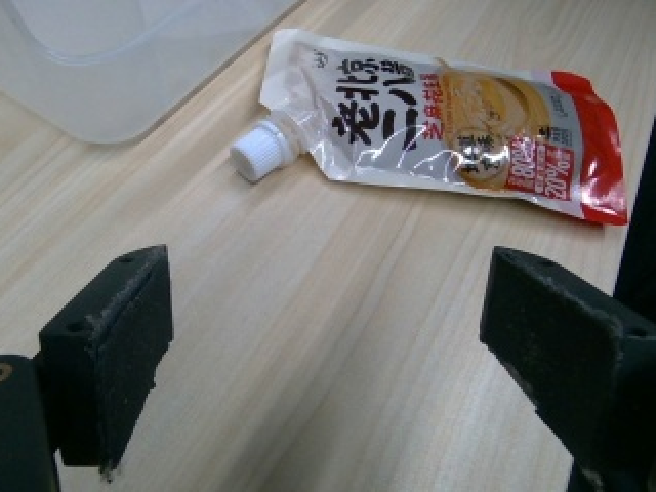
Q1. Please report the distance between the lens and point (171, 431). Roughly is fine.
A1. Approximately 13 cm.

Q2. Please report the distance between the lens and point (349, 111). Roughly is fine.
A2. Approximately 19 cm.

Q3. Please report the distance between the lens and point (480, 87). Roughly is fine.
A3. Approximately 21 cm.

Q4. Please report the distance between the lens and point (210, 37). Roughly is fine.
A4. Approximately 18 cm.

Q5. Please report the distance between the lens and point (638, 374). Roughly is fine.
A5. Approximately 7 cm.

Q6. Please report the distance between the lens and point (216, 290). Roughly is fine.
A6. Approximately 16 cm.

